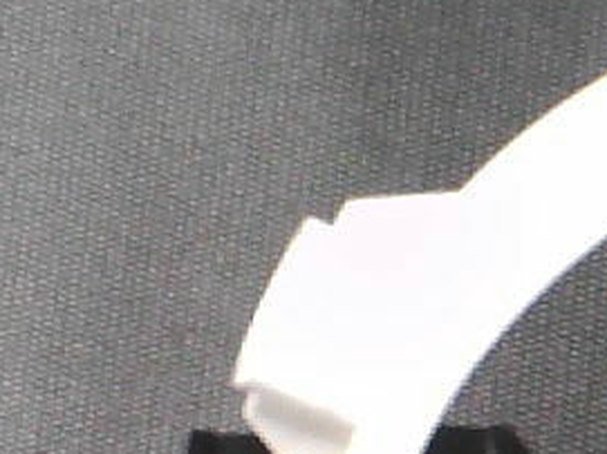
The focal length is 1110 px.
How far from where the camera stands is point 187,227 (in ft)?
0.808

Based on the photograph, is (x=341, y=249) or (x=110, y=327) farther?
(x=110, y=327)

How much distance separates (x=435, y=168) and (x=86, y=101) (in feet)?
0.262

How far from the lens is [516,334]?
0.766 ft

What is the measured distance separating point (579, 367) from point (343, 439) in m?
0.143

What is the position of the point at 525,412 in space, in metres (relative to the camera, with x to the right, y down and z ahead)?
(0.047, 0.040, 0.234)

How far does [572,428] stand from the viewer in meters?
0.232

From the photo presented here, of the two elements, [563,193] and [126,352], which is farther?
[126,352]

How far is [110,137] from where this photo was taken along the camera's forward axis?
0.250 metres

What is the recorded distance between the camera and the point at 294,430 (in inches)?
4.15

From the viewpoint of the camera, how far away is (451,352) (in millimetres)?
97

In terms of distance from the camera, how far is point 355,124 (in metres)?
0.241

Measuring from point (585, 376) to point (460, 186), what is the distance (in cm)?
5.1

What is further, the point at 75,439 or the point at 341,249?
the point at 75,439

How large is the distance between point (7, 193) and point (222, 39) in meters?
0.060

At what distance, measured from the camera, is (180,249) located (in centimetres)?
24.6

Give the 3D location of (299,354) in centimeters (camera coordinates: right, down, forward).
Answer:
(0.0, 1.2, 10.6)

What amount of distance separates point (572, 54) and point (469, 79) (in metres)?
0.022

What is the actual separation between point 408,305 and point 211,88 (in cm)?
15.3

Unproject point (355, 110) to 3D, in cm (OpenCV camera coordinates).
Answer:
(1.1, -2.6, 24.1)

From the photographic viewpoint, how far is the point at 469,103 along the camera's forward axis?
23.7 centimetres
